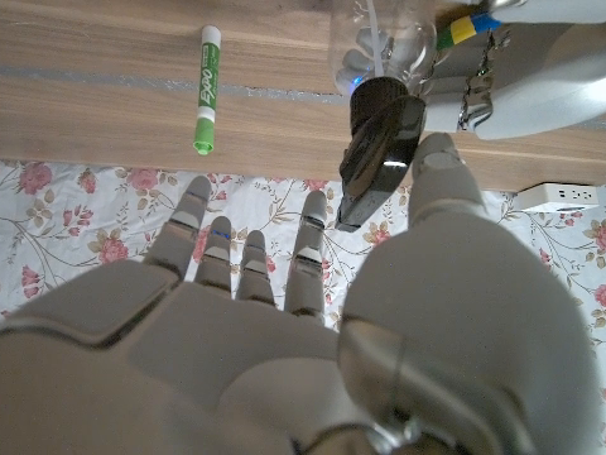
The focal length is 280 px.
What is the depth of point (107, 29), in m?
0.280
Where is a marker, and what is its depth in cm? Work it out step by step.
Location: (206, 89)
Endpoints: (202, 154), (212, 26)
Apparent span = sqrt((212 - 202)^2 + (154 - 26)^2) = 128 px
True span ≈ 12.2 cm
Distance = focal length * true span / apparent span = 280 * 12.2 / 128 = 26.7 cm
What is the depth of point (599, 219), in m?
0.724
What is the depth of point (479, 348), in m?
0.049
